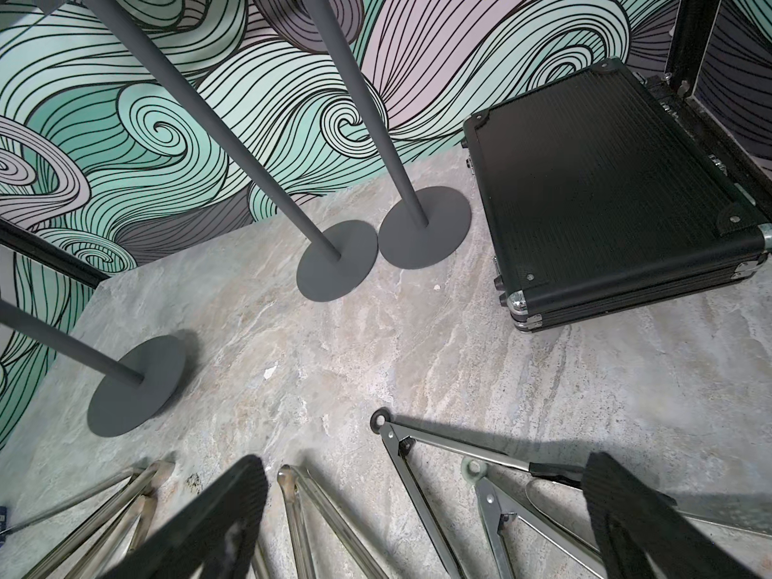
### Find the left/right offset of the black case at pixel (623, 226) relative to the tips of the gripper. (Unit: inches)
right by 7.4

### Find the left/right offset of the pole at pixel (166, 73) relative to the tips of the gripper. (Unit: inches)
left by 8.6

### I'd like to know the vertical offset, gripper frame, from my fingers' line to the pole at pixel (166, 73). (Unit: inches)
up by 4.6

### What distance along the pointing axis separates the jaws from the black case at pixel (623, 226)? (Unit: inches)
9.1

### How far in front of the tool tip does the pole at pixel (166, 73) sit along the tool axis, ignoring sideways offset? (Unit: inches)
10.3

